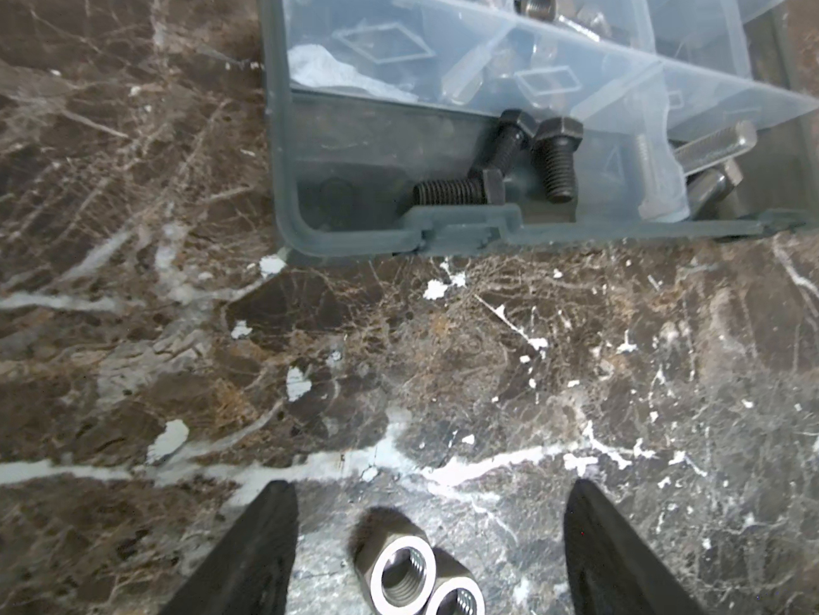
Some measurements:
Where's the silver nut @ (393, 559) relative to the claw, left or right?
left

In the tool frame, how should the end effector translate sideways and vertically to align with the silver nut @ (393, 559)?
left by 1.1 cm and down by 6.0 cm

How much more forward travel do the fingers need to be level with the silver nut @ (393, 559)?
~2.6 cm

